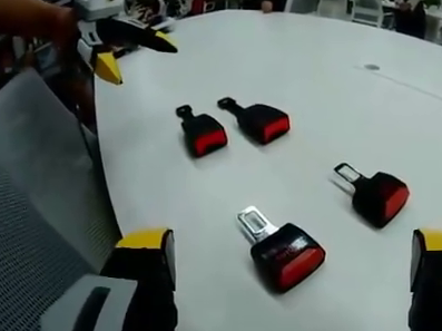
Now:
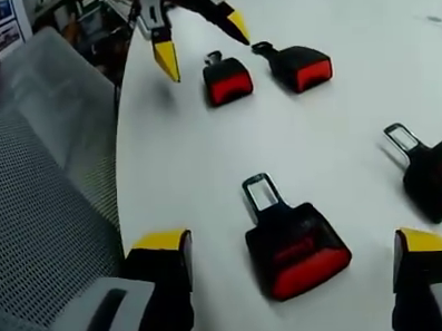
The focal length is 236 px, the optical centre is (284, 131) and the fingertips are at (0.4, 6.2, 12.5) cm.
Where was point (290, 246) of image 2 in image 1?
[284, 251]
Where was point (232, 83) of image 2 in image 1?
[210, 137]
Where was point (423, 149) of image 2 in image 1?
[364, 180]
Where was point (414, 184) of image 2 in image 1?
[360, 204]
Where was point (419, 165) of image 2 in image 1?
[362, 191]
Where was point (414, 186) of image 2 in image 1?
[360, 205]
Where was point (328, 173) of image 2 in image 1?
[297, 202]
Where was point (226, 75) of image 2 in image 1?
[204, 131]
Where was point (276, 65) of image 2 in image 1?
[243, 121]
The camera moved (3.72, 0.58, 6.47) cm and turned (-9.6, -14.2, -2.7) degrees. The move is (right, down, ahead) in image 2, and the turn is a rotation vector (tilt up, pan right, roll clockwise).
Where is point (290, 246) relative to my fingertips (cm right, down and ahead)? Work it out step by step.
Same point in image 1: (284, 251)
Lens distortion: large, but it has little effect on this depth
With the camera's turn undone = (284, 251) rotated by (9.6, 14.2, 2.7) degrees = (337, 208)
Disparity in x = 337 − 290 = 47 px
Pixels from centre = 337 − 284 = 53 px
Depth = (focal length × move right − pixels from centre × move ahead) ÷ disparity = (236 × 3.72 − 53 × 6.47) ÷ 47 = (877.92 − 342.91) ÷ 47 = 535.01 ÷ 47 = 11.4 cm
Right of the camera ≈ 0.3 cm
Down from the camera ≈ 6.1 cm
From the fingertips = (right, down, depth) − fingertips = (0.3, 6.1, 11.4) − (0.4, 6.2, 12.5) = (-0.1, -0.1, -1.1) cm
Between the fingers? yes
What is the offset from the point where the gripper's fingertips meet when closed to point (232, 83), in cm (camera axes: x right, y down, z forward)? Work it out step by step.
Same point in image 1: (210, 137)
Lens distortion: small
With the camera's turn undone = (210, 137) rotated by (9.6, 14.2, 2.7) degrees = (271, 96)
Disparity in x = 271 − 232 = 39 px
Pixels from centre = 271 − 284 = -13 px
Depth = (focal length × move right − pixels from centre × move ahead) ÷ disparity = (236 × 3.72 − (-13) × 6.47) ÷ 39 = (877.92 − (-84.11)) ÷ 39 = 962.03 ÷ 39 = 24.7 cm
Right of the camera ≈ -5.6 cm
Down from the camera ≈ -5.2 cm
From the fingertips = (right, down, depth) − fingertips = (-5.6, -5.2, 24.7) − (0.4, 6.2, 12.5) = (-6.0, -11.4, 12.2) cm
Between the fingers? no
